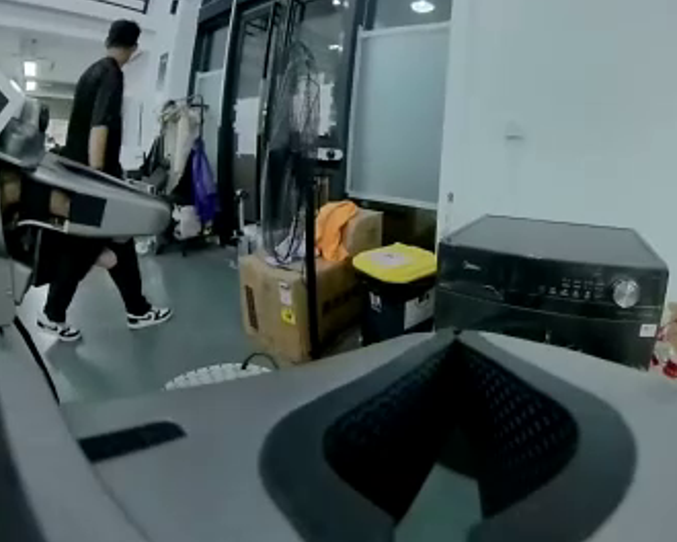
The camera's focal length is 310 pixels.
Operator: Could you estimate how far the point at column 479, row 9 is from the camera? [feet] Reply in plain English.
Robot: 3.4 ft from the camera.
Operator: Give me the depth of the machine at column 554, row 284. [feet] Reply in plain English.
Robot: Looks like 2.0 ft.
Operator: Tell me the distance from the viewpoint to the point at column 376, row 183. [feet] Reply in plain English.
Robot: Close to 7.1 ft.
Operator: How far away does the point at column 396, row 259 sit from the point where this was shot? [feet] Reply in plain English.
Robot: 5.0 ft.
Operator: How much further away from here is the point at column 362, row 134 than the point at column 277, row 360? [feet] Reply in plain English.
Robot: 1.2 ft.
Operator: Compute the norm of the vector from the point at column 277, row 360 to the machine at column 554, row 284. [feet] Reply in plain English.
Robot: The distance is about 4.7 ft.
